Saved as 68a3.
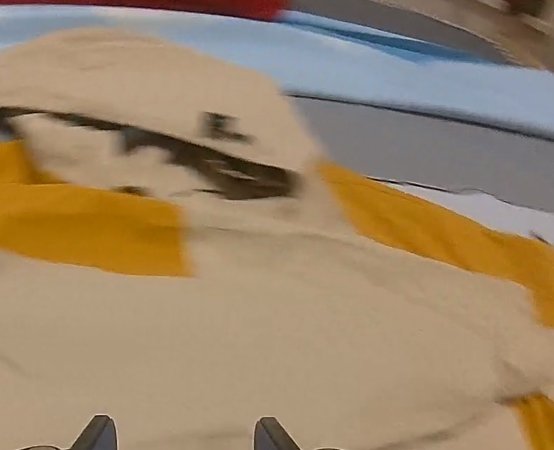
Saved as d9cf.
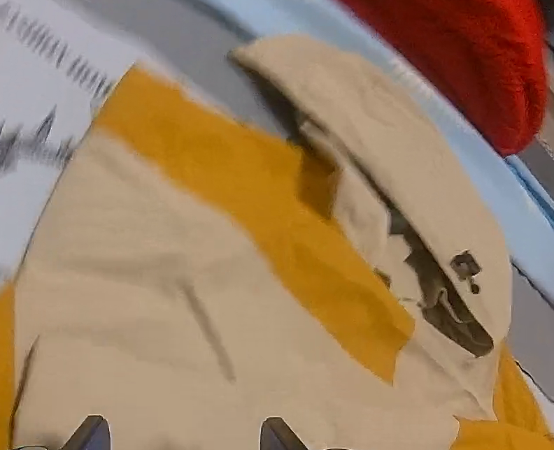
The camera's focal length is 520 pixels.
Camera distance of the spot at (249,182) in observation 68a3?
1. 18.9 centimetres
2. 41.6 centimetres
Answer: 2
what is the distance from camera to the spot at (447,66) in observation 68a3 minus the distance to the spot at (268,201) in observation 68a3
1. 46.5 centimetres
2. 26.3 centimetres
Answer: 1
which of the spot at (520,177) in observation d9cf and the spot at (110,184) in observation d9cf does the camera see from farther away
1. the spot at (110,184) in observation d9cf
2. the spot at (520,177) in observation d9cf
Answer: 2
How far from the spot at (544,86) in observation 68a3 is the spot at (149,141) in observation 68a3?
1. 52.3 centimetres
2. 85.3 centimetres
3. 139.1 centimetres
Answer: 2
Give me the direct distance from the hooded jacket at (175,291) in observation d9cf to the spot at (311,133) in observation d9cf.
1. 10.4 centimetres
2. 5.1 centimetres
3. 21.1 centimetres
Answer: 3
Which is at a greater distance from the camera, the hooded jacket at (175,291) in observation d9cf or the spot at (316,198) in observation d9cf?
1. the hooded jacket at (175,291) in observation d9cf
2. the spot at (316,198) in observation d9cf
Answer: 2
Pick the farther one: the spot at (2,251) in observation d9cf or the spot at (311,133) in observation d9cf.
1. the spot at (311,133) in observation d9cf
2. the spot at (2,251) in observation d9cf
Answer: 1
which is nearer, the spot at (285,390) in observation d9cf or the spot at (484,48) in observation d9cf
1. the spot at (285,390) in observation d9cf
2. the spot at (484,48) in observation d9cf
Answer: 1
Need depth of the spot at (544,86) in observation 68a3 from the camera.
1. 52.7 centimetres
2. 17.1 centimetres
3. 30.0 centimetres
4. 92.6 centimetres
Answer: 4
